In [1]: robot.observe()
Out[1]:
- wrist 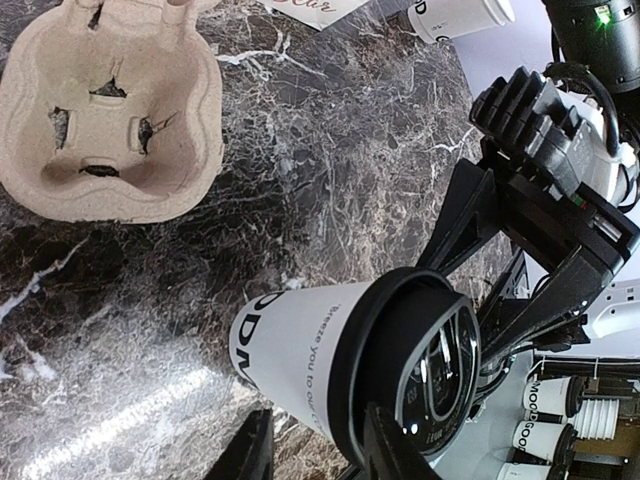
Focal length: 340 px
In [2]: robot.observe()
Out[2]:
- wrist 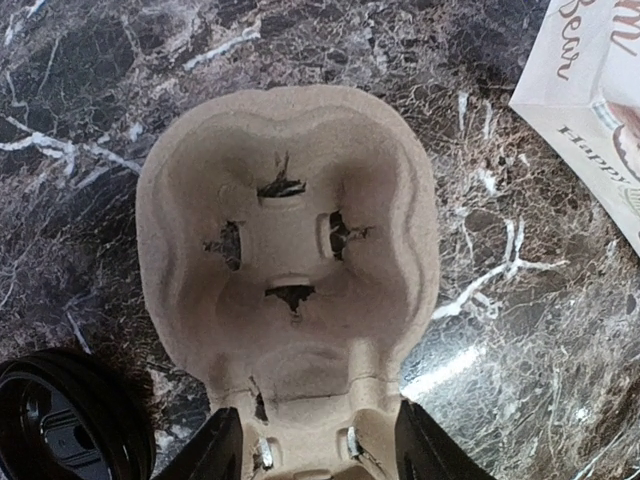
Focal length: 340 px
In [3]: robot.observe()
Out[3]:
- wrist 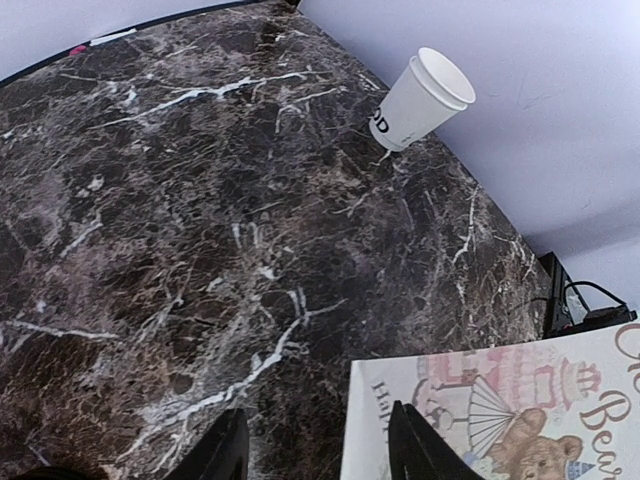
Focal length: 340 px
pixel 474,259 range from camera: 428mm
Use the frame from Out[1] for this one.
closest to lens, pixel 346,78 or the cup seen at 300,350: the cup seen at 300,350
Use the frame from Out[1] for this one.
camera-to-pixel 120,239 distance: 158mm
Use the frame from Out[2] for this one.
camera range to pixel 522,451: 170mm
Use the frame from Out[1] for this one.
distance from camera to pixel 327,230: 251mm
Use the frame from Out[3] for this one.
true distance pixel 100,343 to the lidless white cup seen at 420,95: 385mm
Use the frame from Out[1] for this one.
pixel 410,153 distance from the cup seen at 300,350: 268mm
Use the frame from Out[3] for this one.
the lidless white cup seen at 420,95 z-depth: 348mm
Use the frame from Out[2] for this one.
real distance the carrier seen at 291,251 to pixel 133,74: 124mm
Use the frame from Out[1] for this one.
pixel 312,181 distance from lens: 246mm
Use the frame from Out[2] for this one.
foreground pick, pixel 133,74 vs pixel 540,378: pixel 133,74
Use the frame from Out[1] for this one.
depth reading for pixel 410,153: 336mm
